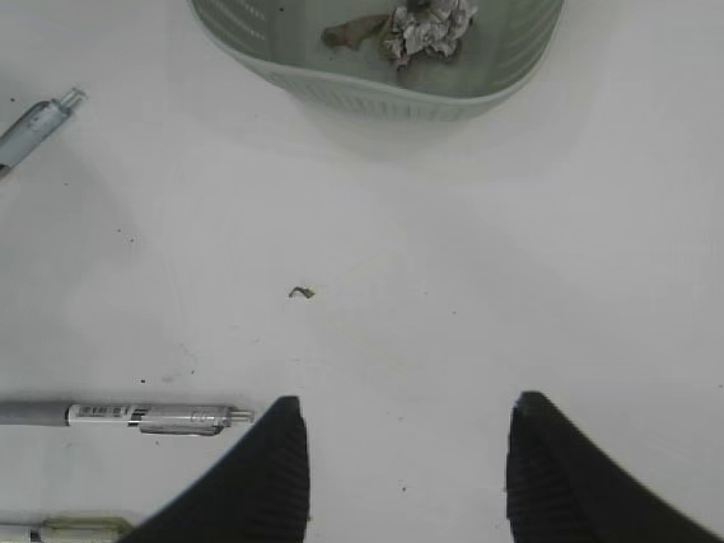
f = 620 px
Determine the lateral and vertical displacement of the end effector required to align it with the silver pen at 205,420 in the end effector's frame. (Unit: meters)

left: 0.10 metres; down: 0.13 metres

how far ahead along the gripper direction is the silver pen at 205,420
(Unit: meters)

about 0.17 metres

